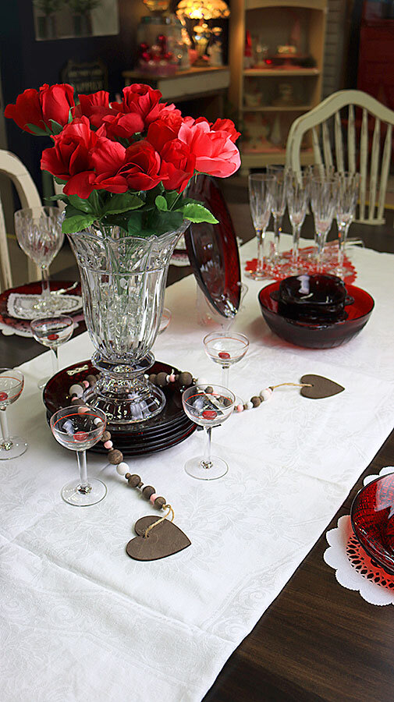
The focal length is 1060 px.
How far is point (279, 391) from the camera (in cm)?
155.5
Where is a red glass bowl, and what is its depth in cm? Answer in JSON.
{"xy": [317, 330], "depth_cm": 163.7}
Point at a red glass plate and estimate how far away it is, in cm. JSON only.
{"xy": [214, 250], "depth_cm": 168.3}
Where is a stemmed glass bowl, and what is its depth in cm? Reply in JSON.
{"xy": [79, 441], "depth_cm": 126.7}
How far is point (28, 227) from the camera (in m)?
1.740
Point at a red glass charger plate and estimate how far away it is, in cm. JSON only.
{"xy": [136, 432], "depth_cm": 137.8}
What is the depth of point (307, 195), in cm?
189.8
